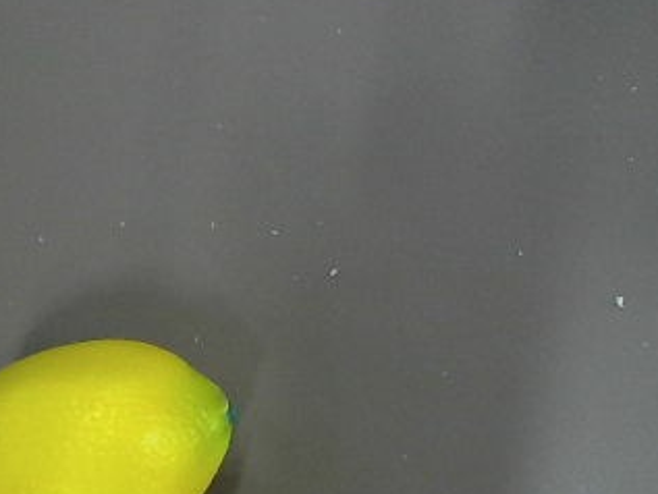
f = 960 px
measured depth of the spot at pixel (x=488, y=185) (centimeters) ... 32.3
the spot at pixel (x=119, y=412) depth (centimeters) ... 30.0
the spot at pixel (x=476, y=57) depth from viewpoint (centimeters) ... 32.2
